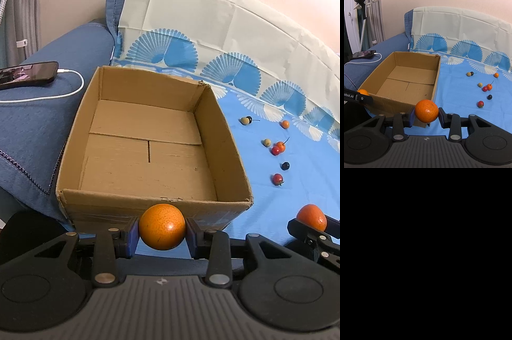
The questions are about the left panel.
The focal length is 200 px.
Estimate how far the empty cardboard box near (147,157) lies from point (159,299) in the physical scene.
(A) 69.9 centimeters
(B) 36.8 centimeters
B
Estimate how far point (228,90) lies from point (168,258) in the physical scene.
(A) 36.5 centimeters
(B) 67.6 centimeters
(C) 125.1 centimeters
B
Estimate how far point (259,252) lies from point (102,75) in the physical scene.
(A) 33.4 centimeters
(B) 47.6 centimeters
B
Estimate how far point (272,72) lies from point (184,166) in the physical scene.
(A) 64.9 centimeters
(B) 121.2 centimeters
A
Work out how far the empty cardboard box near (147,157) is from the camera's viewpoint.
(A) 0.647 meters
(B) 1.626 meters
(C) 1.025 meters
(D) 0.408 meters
D
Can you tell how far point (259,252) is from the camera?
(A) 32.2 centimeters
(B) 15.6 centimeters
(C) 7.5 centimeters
C
